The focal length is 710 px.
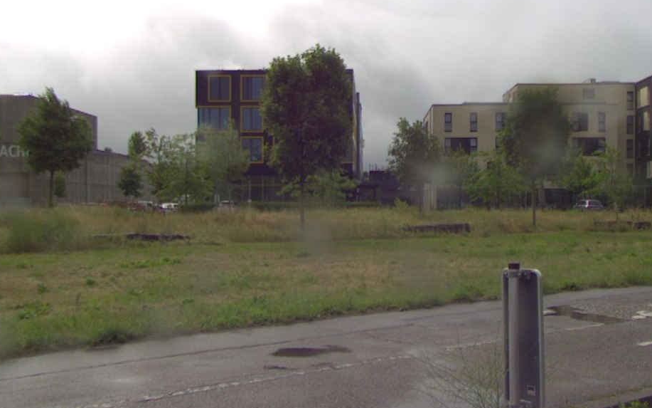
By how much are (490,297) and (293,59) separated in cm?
1728

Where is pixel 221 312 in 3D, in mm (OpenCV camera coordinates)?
(-1196, 1192, 8093)

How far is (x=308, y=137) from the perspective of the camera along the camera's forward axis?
26226 mm

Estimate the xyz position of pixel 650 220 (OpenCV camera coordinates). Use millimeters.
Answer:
(16581, 818, 35887)

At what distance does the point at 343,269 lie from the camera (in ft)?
44.0

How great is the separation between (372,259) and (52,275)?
7012 millimetres

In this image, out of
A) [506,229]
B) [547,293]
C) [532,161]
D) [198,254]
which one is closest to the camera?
[547,293]

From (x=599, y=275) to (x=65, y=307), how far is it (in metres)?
8.46

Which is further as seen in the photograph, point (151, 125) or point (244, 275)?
point (151, 125)

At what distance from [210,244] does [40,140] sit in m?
34.4

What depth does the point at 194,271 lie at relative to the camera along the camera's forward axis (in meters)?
13.5

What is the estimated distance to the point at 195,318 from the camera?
780 centimetres

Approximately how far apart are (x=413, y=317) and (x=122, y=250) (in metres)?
13.2

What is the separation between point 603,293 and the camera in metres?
10.6

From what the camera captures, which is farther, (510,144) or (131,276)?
(510,144)

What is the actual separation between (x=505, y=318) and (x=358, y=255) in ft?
29.2

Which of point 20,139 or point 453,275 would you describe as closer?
point 453,275

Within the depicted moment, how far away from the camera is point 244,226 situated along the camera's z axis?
25406mm

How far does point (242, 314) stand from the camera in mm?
8116

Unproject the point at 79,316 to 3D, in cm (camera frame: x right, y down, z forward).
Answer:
(-266, 117, 767)

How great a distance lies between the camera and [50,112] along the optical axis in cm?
5212

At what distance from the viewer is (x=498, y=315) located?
8.53 m

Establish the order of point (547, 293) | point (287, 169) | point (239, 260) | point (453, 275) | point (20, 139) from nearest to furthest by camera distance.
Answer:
1. point (547, 293)
2. point (453, 275)
3. point (239, 260)
4. point (287, 169)
5. point (20, 139)
